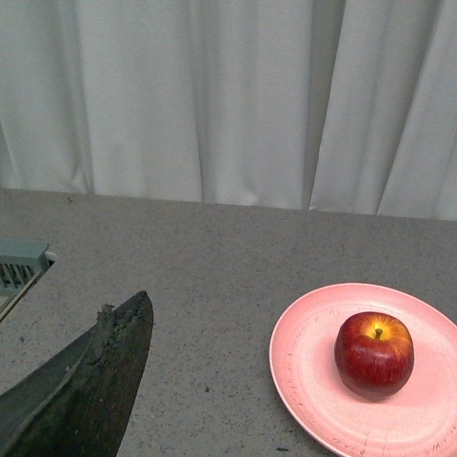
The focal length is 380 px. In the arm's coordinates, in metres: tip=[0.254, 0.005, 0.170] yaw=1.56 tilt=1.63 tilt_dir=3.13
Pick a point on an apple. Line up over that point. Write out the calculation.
Apple: at (374, 354)
Spot straight below the gripper: below the picture
Gap right in the picture ≈ 0.091 m
Gap up in the picture ≈ 0.180 m
Picture right, in the arm's axes = (cos(yaw), sin(yaw)) = (cos(1.56), sin(1.56)) = (0.011, 1.000)
Picture up, in the arm's axes = (-sin(yaw), cos(yaw)) = (-1.000, 0.011)
Move = gap right × picture right + gap up × picture up = 0.091 × (0.011, 1.000) + 0.180 × (-1.000, 0.011) = (-0.179, 0.093) m
Target = tip + move = (0.254, 0.005) + (-0.179, 0.093) = (0.075, 0.098) m
Length of the move = √((-0.179)² + 0.093²) = 0.202 m
Lined up to begin with (within 0.02 m)? 0.202 ≥ 0.02, so no
